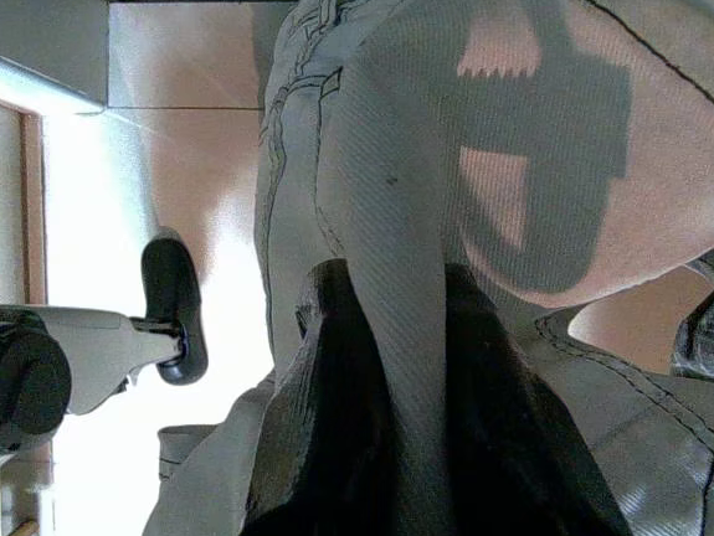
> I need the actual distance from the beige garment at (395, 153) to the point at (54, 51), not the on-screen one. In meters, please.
0.578 metres
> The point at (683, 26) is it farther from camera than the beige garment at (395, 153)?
yes
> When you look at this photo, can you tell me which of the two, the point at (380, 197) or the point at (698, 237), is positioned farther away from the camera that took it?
the point at (698, 237)
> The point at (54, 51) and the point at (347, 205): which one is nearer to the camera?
the point at (347, 205)
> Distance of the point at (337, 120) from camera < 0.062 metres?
no
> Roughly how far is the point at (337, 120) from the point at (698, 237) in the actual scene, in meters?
0.089 metres
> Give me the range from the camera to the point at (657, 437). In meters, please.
0.106 metres
